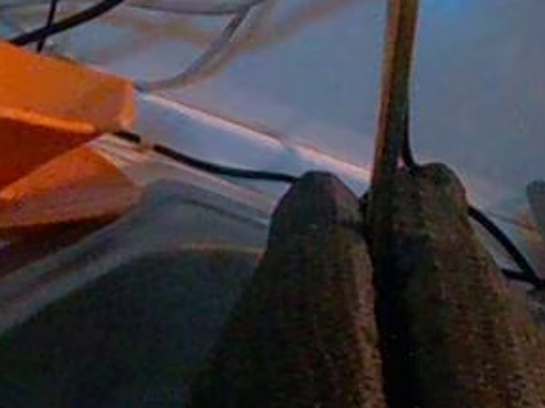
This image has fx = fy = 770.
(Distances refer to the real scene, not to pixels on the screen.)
Judging from the image, how far is pixel 293,131 from pixel 416,340?

approximately 45.1 cm

Camera-to-pixel 128,114 range?

approximately 35.6 cm

Work out how far pixel 0,141 is from pixel 515,156.

approximately 31.2 cm

Pixel 544,215: less than 22 cm from camera? Yes or no?

no

Which is further off, pixel 293,131 or pixel 416,340?

pixel 293,131

Tell me the distance between the camera and pixel 0,141.

approximately 29.8 cm

